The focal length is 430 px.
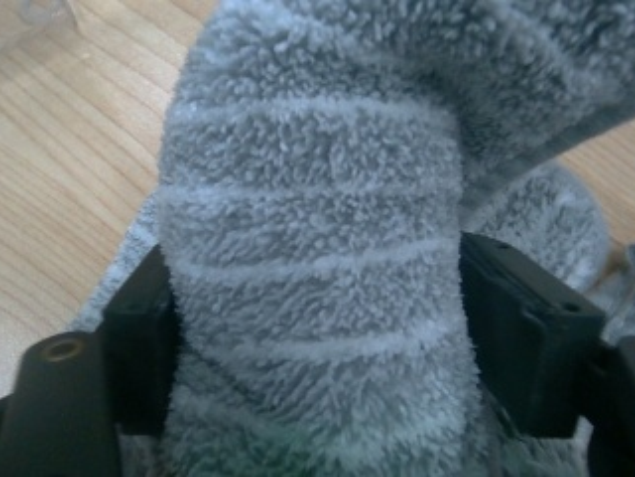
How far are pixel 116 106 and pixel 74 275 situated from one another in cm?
5.5

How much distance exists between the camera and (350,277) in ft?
0.200

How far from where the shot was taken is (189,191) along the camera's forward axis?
2.42 inches

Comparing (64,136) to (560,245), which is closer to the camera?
(560,245)

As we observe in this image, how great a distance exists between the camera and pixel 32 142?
5.13 inches

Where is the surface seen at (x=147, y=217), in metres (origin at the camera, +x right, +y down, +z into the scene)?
(-0.041, -0.005, 0.102)

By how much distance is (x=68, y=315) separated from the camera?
11.7cm

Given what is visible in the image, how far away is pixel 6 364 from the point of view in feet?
0.371

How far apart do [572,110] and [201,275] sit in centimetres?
6.0

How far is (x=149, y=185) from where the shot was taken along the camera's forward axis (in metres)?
0.127

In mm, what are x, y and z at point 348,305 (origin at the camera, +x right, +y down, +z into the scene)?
(4, 9, 61)

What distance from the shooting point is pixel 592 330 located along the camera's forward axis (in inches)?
2.69

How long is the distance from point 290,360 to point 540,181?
2.88 inches

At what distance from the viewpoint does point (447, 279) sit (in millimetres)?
69

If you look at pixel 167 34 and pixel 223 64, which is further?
pixel 167 34

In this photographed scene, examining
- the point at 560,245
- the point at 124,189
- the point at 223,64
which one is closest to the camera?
the point at 223,64

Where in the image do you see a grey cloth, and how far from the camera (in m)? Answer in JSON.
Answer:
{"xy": [318, 247], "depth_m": 0.060}

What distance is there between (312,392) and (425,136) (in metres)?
0.040
